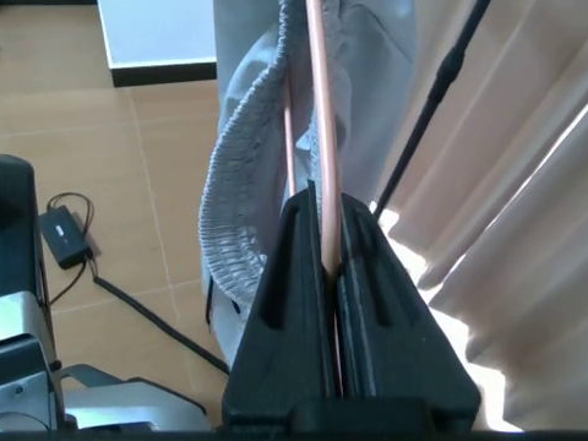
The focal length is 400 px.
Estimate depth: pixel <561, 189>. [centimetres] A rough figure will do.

approx. 76 cm

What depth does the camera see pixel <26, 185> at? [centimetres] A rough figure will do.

approx. 49 cm

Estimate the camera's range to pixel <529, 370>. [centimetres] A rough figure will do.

approx. 97 cm

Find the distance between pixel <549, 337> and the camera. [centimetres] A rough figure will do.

approx. 89 cm

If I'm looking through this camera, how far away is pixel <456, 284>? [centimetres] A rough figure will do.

approx. 111 cm

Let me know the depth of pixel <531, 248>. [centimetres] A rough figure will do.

approx. 86 cm

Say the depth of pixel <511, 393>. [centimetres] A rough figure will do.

approx. 102 cm

